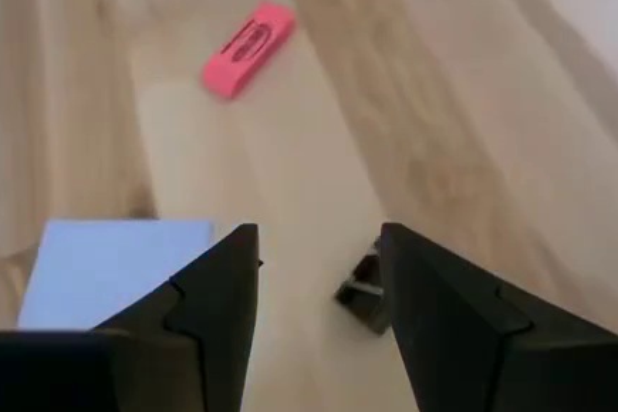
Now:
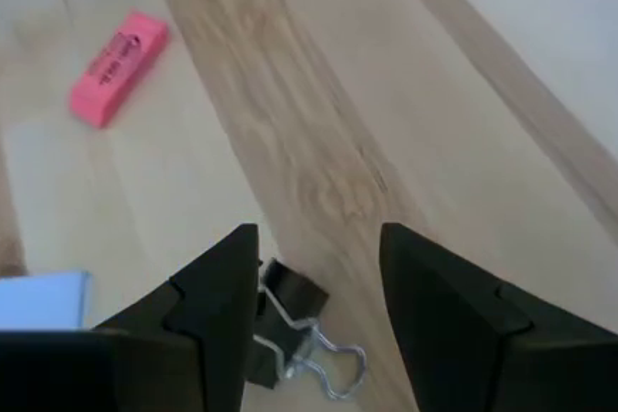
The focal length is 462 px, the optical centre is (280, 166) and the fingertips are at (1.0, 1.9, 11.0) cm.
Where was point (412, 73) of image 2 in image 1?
[519, 86]
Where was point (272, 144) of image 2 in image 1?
[386, 132]
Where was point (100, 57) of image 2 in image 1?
[232, 40]
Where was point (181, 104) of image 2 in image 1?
[303, 88]
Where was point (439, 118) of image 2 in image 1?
[541, 128]
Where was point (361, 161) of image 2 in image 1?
[467, 156]
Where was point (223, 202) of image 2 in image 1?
[338, 176]
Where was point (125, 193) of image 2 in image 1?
[250, 158]
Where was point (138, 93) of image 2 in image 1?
[264, 73]
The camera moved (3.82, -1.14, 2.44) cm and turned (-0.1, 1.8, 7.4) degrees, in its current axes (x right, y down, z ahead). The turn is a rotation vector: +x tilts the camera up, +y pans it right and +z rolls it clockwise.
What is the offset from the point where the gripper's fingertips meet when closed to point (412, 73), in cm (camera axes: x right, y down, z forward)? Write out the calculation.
In image 1: (519, 86)
Lens distortion: small
Without the rotation = (519, 86) rotated by (0.1, -1.8, -7.4) degrees = (489, 58)
Shift in x = 489 − 412 = 77 px
Pixels from centre = 489 − 280 = 209 px
Depth = (focal length × move right − pixels from centre × move ahead) ÷ shift = (462 × 3.82 − 209 × 2.44) ÷ 77 = (1764.84 − 509.96) ÷ 77 = 1254.88 ÷ 77 = 16.3 cm
Right of the camera = (x − centre x) × depth ÷ focal length = (412 − 280) × 16.3 ÷ 462 = 4.7 cm
Down from the camera = (y − centre y) × depth ÷ focal length = (73 − 166) × 16.3 ÷ 462 = -3.3 cm
From the fingertips = (right, down, depth) − fingertips = (4.7, -3.3, 16.3) − (1.0, 1.9, 11.0) = (3.7, -5.2, 5.3) cm
If I closed now, would that point be between the fingertips? no
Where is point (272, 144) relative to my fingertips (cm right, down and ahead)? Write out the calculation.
In image 1: (386, 132)
Lens distortion: small
Without the rotation = (386, 132) rotated by (0.1, -1.8, -7.4) degrees = (366, 119)
Shift in x = 366 − 272 = 94 px
Pixels from centre = 366 − 280 = 86 px
Depth = (focal length × move right − pixels from centre × move ahead) ÷ shift = (462 × 3.82 − 86 × 2.44) ÷ 94 = (1764.84 − 209.84) ÷ 94 = 1555 ÷ 94 = 16.5 cm
Right of the camera = (x − centre x) × depth ÷ focal length = (272 − 280) × 16.5 ÷ 462 = -0.3 cm
Down from the camera = (y − centre y) × depth ÷ focal length = (144 − 166) × 16.5 ÷ 462 = -0.8 cm
From the fingertips = (right, down, depth) − fingertips = (-0.3, -0.8, 16.5) − (1.0, 1.9, 11.0) = (-1.3, -2.7, 5.5) cm
If I closed now, would that point be between the fingertips? no
